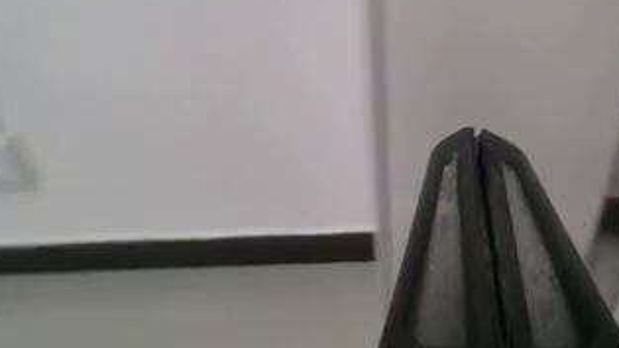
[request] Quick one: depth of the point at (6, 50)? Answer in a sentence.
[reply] It's roughly 94.2 cm from the lens.
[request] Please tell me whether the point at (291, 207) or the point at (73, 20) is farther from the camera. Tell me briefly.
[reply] Farther: the point at (291, 207)
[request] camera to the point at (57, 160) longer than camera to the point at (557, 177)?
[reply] Yep
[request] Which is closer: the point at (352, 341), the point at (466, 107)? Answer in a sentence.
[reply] The point at (466, 107) is nearer.
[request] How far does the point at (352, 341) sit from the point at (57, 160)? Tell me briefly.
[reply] Around 53.7 cm, point to point.
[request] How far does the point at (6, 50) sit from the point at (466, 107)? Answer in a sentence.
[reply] It comes to 64.9 cm.
